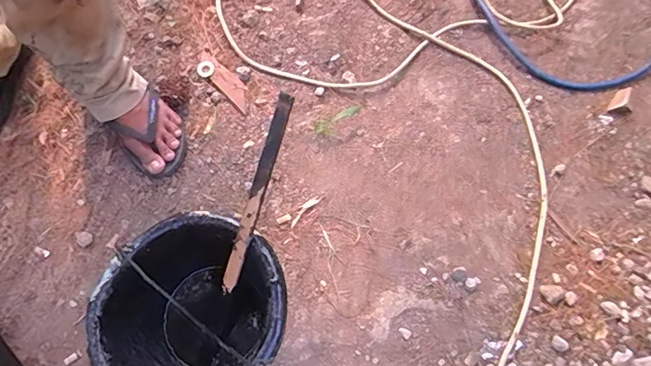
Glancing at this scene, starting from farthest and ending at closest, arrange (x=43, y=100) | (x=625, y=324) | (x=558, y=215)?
(x=43, y=100)
(x=558, y=215)
(x=625, y=324)

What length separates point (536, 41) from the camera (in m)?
0.911

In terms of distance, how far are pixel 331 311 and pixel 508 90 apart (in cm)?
53.4

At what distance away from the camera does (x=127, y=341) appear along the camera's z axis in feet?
2.025

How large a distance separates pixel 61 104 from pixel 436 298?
2.559 ft

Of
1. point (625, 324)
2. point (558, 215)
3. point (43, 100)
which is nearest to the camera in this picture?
point (625, 324)

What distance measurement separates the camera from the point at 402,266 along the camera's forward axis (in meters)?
0.757

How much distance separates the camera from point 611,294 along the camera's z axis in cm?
73.6

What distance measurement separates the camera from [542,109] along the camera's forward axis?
851 millimetres

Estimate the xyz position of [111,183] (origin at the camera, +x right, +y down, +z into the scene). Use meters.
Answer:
(-0.384, 0.001, 0.807)

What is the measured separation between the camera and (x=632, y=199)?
2.605 feet

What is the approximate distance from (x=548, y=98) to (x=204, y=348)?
2.490 ft

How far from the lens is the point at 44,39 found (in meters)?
0.667

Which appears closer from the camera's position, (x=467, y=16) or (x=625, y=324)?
(x=625, y=324)

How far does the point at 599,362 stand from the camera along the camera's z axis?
70.5 cm

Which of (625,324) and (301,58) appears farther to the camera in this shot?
(301,58)

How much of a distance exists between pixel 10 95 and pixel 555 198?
103.2cm

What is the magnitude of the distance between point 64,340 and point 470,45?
90.2cm

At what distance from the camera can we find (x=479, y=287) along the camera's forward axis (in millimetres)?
749

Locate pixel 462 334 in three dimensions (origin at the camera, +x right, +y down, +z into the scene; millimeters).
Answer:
(220, 243, 724)

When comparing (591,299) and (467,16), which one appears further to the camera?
(467,16)

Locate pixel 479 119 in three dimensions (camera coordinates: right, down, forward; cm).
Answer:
(29.0, -11.9, 84.7)

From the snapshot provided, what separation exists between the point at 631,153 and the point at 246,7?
79.8 cm
